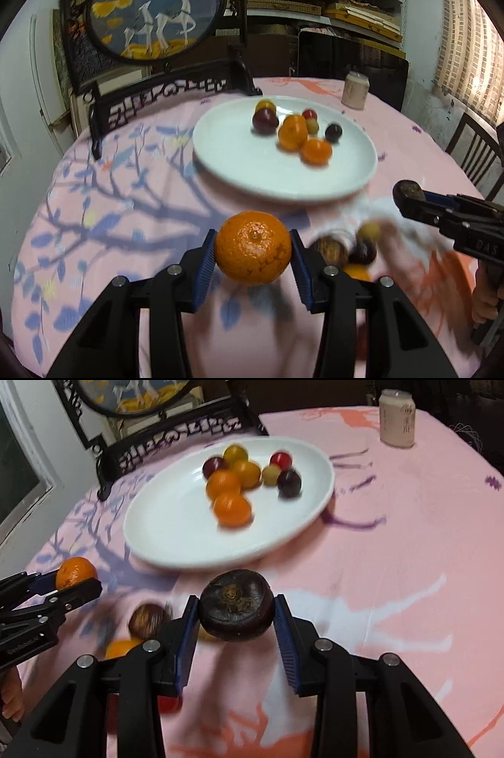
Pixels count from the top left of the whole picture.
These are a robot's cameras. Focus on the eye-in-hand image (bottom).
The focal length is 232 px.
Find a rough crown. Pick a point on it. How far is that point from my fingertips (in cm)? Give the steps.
Where the fingertips would meet: pixel (240, 606), depth ≈ 12.9 cm
Rough crown: pixel (237, 604), depth ≈ 11.1 cm
Ahead = object depth − fingertip depth = 11.1 − 12.9 = -1.8 cm
Right of the fingertips ≈ -0.2 cm
Down from the fingertips ≈ -0.6 cm
Distance = √(ahead² + right² + down²) = √((-1.8)² + (-0.2)² + (-0.6)²) = 1.9 cm
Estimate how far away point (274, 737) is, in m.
0.102
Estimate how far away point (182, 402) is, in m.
1.057
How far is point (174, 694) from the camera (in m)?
0.061
